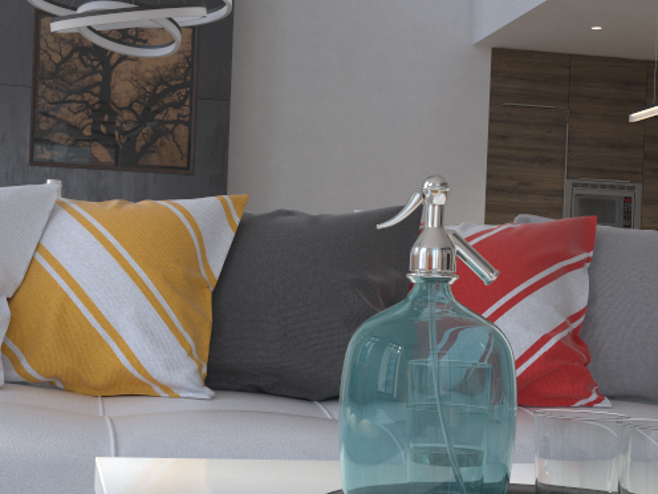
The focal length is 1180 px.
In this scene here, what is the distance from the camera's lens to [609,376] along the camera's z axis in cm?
246

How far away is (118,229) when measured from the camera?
89.3 inches

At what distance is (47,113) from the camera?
7468 millimetres

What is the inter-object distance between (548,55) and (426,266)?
26.3ft

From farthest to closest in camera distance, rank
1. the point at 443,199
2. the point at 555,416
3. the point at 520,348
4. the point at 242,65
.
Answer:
the point at 242,65 → the point at 520,348 → the point at 555,416 → the point at 443,199

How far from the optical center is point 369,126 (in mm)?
8298

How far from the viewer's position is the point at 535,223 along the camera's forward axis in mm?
2554

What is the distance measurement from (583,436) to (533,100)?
309 inches

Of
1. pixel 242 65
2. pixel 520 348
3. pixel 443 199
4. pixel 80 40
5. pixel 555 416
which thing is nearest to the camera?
pixel 443 199

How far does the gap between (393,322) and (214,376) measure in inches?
57.6

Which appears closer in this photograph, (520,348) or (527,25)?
(520,348)

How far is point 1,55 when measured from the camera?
743 cm

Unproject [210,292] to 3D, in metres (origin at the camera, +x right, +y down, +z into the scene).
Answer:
(-0.23, 0.09, 2.29)

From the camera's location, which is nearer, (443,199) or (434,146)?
(443,199)

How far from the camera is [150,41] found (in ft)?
25.1

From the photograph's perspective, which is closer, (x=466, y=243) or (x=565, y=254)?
(x=466, y=243)

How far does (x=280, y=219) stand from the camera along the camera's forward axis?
2427 millimetres

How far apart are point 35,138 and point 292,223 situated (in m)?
5.38

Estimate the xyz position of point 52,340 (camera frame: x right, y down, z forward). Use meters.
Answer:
(-0.51, 0.17, 2.15)

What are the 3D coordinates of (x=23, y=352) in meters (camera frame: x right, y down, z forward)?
(-0.57, 0.20, 2.17)

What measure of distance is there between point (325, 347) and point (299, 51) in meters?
6.16

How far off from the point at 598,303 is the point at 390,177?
5.84 m

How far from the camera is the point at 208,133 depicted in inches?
304
